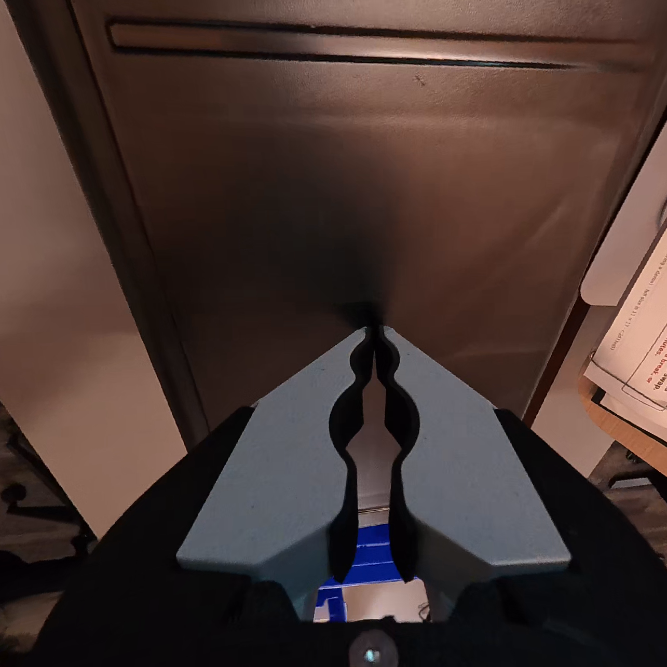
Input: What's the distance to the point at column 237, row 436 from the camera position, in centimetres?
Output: 8.7
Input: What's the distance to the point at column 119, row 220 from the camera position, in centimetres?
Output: 12.3
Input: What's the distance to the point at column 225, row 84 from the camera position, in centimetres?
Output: 10.7
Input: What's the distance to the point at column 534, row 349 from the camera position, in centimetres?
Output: 17.0
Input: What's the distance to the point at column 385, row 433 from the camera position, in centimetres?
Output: 19.1
